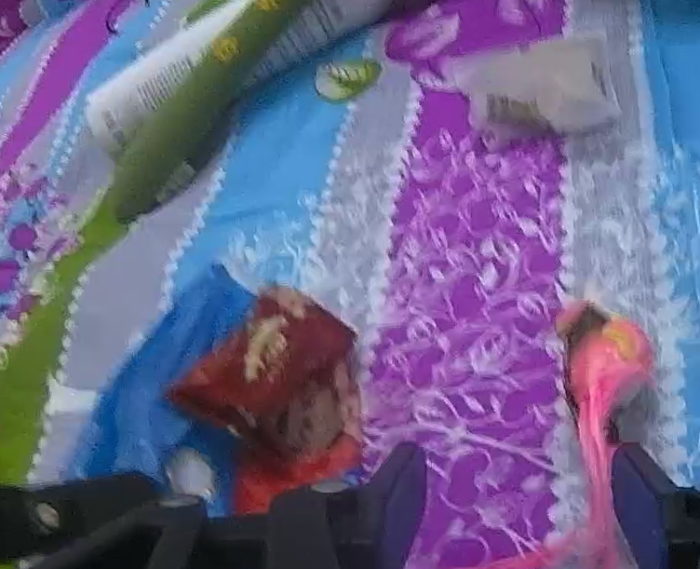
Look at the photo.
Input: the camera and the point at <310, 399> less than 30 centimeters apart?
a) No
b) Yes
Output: b
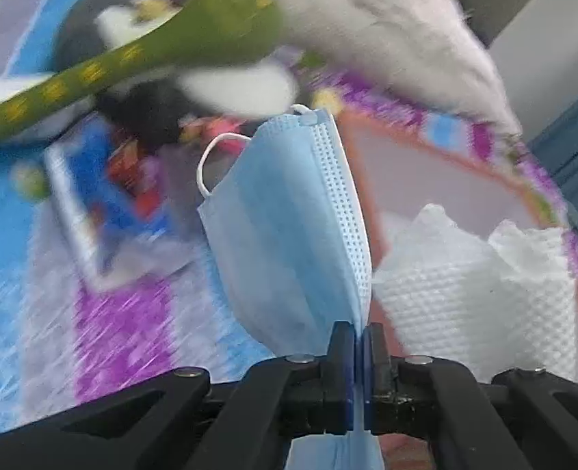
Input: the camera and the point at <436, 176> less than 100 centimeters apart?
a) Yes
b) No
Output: a
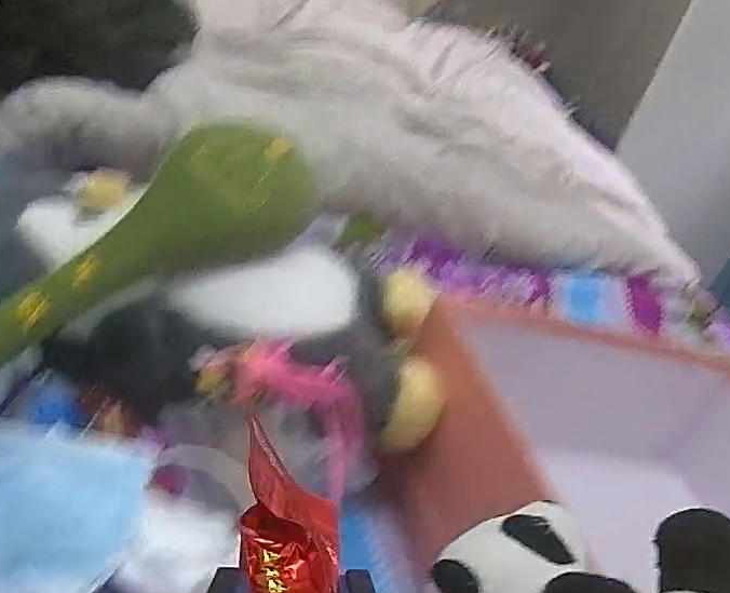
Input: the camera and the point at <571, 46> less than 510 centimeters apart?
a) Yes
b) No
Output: a
